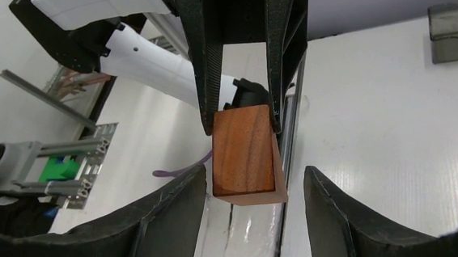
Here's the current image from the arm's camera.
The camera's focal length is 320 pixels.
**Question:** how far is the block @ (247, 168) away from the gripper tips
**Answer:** Around 7 mm.

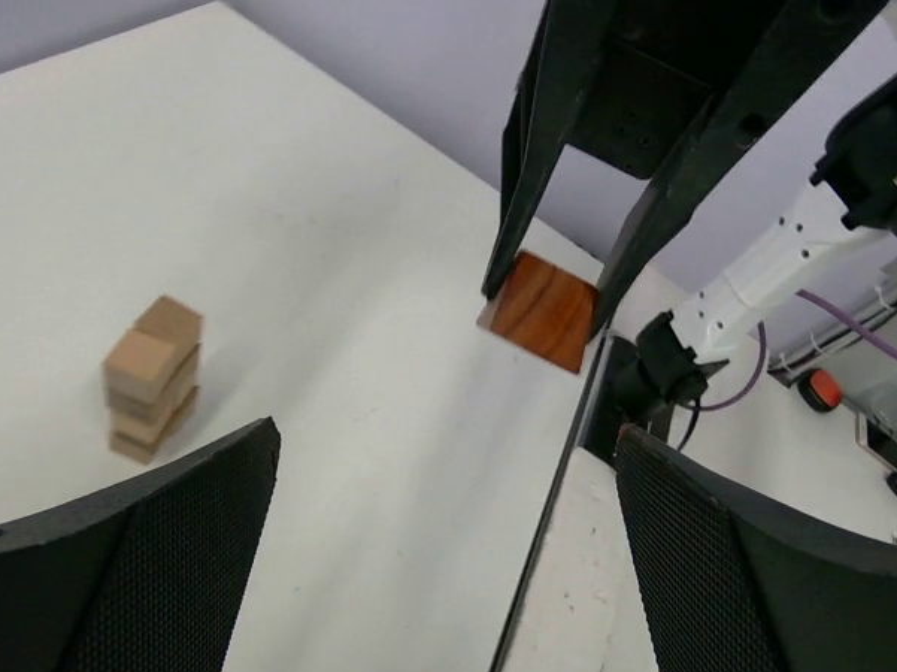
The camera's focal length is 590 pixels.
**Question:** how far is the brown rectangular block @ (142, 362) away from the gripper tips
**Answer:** Around 279 mm.

